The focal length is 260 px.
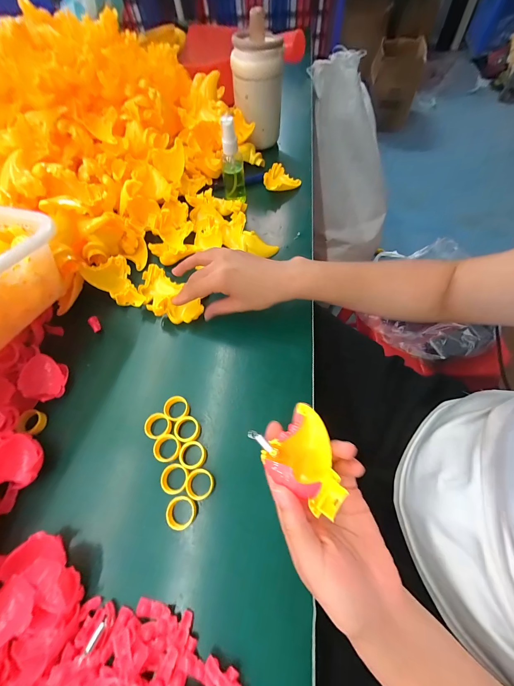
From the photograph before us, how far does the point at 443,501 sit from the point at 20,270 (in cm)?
49.2

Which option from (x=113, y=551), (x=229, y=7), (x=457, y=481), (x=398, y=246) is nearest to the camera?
(x=113, y=551)

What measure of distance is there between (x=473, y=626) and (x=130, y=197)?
24.50 inches

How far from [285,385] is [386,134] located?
240.7 centimetres

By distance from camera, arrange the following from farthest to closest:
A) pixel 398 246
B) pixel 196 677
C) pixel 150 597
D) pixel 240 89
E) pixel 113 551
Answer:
pixel 398 246 > pixel 240 89 > pixel 113 551 > pixel 150 597 > pixel 196 677

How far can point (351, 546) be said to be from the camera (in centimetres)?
19.6

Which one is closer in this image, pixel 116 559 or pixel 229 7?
pixel 116 559

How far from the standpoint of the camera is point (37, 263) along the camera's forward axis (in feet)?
0.882

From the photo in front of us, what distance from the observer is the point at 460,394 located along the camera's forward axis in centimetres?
38.7

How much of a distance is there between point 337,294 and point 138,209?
306 millimetres

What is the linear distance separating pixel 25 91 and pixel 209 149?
25.4 centimetres

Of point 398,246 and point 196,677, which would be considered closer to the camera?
point 196,677

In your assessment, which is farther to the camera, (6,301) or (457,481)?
(457,481)

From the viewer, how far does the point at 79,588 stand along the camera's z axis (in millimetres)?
218

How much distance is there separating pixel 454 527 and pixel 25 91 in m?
0.725

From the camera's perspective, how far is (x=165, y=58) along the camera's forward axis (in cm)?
43.5

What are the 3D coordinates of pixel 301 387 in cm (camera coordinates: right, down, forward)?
(5.2, 5.2, 30.9)

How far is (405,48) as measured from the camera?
157.1cm

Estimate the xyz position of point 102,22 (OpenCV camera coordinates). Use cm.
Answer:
(-21.6, -44.9, 36.7)

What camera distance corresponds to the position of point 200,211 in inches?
16.75

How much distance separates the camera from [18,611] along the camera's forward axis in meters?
0.206

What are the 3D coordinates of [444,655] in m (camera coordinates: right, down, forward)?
(0.129, 0.214, 0.180)

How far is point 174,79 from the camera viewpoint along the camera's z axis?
446 millimetres
